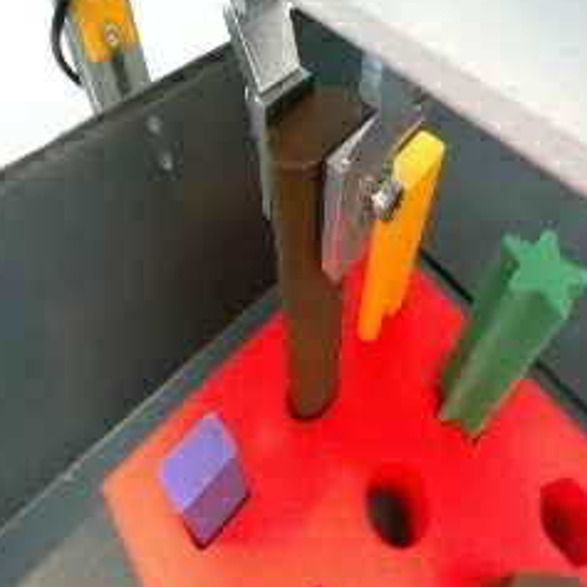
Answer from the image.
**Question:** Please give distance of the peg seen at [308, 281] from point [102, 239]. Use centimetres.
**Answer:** The distance is about 15cm.

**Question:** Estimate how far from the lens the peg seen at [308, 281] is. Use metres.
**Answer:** Somewhere near 0.15m.

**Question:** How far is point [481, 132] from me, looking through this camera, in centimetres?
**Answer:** Roughly 32cm from the viewpoint.

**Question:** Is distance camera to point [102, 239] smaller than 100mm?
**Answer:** No

